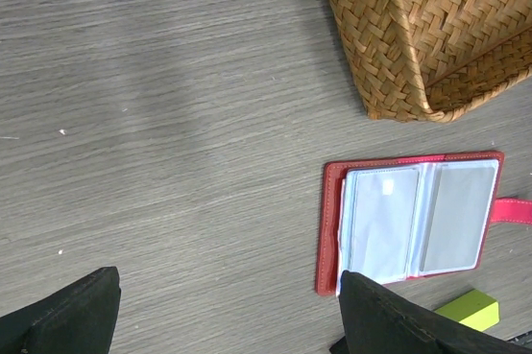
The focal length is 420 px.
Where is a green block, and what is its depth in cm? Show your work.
Location: (471, 309)
Endpoints: (453, 300), (498, 319)
Size in the image = sqrt((498 - 453)**2 + (319 - 300)**2) = 49 px
Real size ~ 4.0 cm
Depth = focal length * real size / size in the image = 420 * 4.0 / 49 = 34.3 cm
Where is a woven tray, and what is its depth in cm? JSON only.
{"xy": [443, 47], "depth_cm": 28.5}
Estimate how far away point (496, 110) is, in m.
0.32
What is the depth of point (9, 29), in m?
0.21
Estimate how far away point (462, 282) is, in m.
0.37
